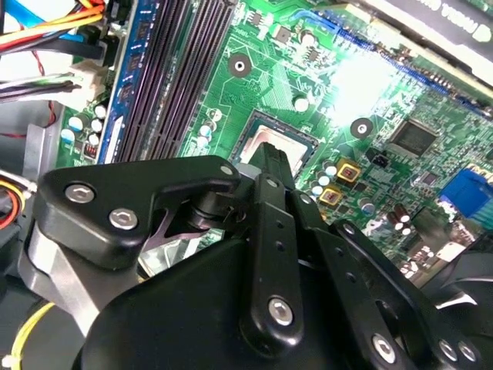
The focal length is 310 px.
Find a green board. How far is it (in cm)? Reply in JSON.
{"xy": [350, 84], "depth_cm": 15.8}
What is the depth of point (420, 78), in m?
0.144
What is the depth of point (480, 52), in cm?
8.4
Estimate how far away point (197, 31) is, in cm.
14.6
